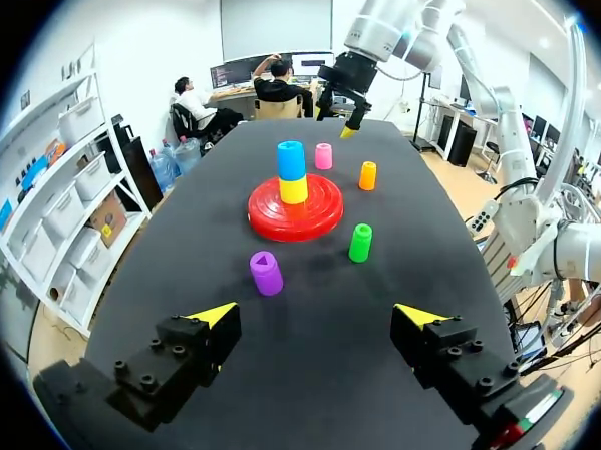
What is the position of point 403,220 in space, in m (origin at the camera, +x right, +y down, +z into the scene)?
(0.185, -0.008, 0.348)

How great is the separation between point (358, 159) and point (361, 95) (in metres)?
0.197

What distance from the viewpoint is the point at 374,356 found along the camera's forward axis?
0.630 ft

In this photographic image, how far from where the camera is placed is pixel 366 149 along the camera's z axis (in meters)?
0.572

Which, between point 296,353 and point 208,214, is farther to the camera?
point 208,214

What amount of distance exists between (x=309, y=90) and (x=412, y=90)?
5.692 feet

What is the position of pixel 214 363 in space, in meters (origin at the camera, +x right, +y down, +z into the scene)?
(-0.039, 0.061, 0.073)

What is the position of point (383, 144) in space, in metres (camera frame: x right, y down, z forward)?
(0.262, -0.259, 0.605)

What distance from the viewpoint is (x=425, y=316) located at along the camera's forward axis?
7.5cm

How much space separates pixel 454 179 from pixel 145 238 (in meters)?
2.663

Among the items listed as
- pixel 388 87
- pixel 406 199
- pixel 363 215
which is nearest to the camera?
pixel 363 215

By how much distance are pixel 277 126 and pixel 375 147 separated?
1.340 ft

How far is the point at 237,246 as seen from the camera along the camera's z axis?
0.330 metres

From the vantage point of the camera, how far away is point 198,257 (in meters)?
0.316

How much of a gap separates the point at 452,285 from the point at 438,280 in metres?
0.024

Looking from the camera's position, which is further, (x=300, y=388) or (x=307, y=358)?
(x=307, y=358)

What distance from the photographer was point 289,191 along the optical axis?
346 mm

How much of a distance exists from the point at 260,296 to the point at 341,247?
14.0 centimetres

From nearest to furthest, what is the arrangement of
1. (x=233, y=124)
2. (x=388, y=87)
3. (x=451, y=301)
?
(x=451, y=301)
(x=233, y=124)
(x=388, y=87)

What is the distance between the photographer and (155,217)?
0.404m

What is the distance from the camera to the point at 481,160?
241.9 centimetres

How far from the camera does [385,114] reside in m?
2.834

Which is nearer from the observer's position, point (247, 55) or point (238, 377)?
point (238, 377)
